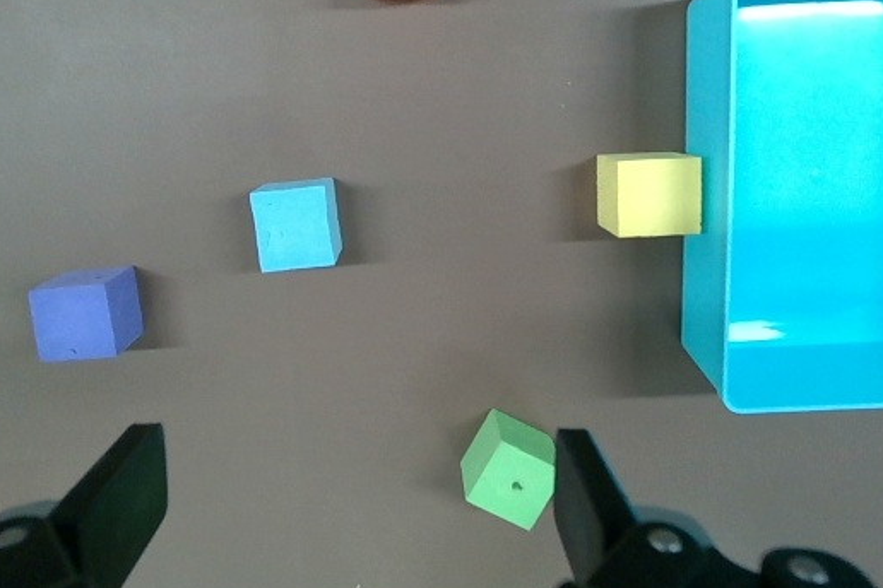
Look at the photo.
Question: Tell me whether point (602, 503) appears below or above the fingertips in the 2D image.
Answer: Point (602, 503) appears below the fingertips in the 2D image.

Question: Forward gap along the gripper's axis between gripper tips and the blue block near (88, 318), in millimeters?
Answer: 345 mm more.

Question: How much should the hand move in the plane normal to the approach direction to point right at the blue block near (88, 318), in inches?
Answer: The gripper should go 9.3 in to the left and 2.8 in down.

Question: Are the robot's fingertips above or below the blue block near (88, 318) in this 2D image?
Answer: In the 2D image, the robot's fingertips are below the blue block near (88, 318).

